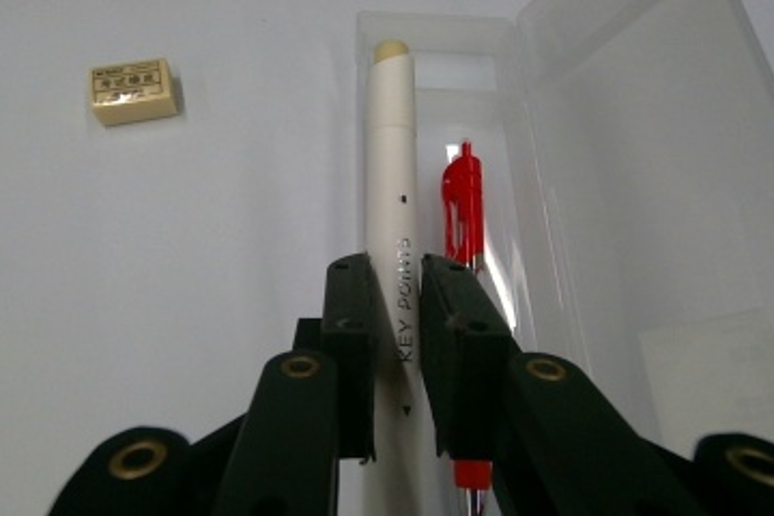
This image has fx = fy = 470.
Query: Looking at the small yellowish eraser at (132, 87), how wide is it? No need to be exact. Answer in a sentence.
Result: The small yellowish eraser at (132, 87) is roughly 32 millimetres across.
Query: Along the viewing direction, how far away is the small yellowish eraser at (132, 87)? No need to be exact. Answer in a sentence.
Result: The distance from the camera to the small yellowish eraser at (132, 87) is 195 millimetres.
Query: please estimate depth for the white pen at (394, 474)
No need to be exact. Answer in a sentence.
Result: The z-distance from the camera to the white pen at (394, 474) is 81 millimetres.
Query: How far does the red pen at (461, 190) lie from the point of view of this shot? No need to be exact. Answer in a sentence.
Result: Measured from the camera, the red pen at (461, 190) is 188 millimetres away.
